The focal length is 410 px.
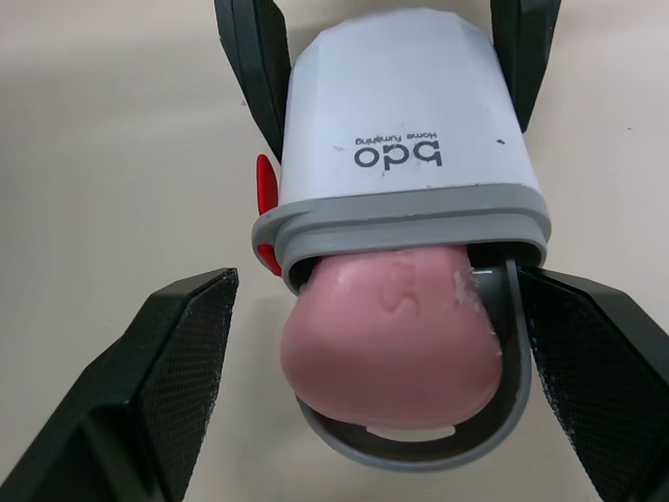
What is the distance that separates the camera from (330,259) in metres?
0.09

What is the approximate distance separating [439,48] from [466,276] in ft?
0.22

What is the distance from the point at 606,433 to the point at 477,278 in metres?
0.04

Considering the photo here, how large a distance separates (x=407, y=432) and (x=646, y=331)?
49 millimetres

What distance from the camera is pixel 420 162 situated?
0.305ft

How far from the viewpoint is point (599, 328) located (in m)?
0.07

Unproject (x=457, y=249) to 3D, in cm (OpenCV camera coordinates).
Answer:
(2.5, -0.1, 8.7)

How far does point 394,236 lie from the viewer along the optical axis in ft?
0.28

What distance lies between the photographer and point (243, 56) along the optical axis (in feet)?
0.39

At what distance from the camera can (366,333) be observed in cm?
7.5

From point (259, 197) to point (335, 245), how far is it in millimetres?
41

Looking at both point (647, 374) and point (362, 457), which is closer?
point (647, 374)

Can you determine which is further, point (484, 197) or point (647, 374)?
point (484, 197)

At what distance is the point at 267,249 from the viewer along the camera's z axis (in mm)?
100

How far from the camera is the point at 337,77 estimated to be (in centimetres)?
11.1

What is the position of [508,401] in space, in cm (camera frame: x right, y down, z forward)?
(3.5, 3.0, 8.2)

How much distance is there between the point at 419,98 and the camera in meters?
0.10

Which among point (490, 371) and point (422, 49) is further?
point (422, 49)

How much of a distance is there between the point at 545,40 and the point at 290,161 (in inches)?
2.86

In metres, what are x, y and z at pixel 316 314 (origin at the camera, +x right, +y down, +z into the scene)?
(-0.004, 0.012, 0.078)

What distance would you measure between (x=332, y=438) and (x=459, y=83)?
0.303 feet
